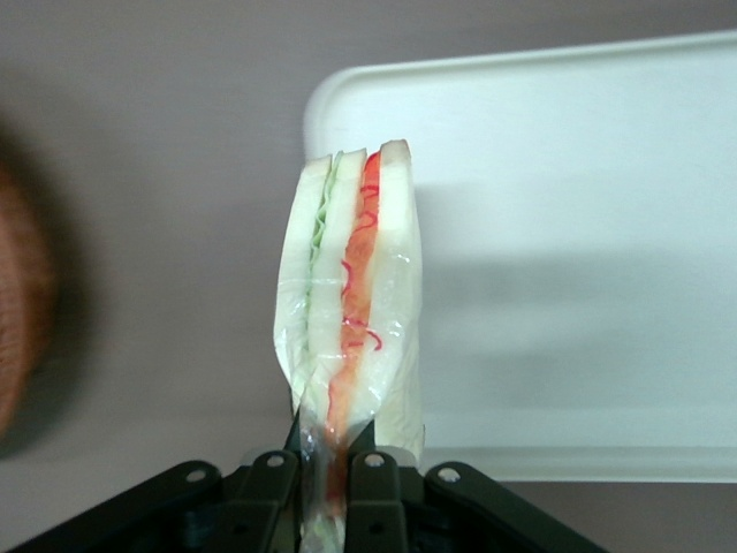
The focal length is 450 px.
How much distance separates the camera from the sandwich, in inches?
=> approximately 5.6 inches
Compute the depth of the spot at (465, 88) in camera coordinates. Use inches.
=> approximately 10.2 inches
Depth to the spot at (180, 399), please. Use inches.
=> approximately 12.9 inches
